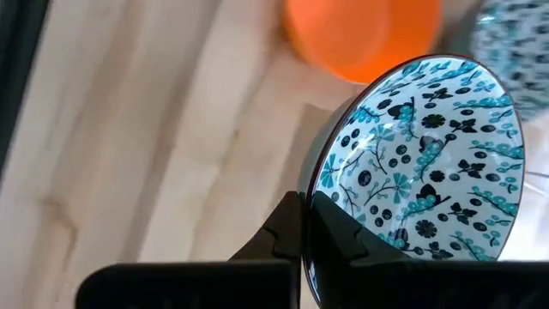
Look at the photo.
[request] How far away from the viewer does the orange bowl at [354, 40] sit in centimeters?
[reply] 23.5
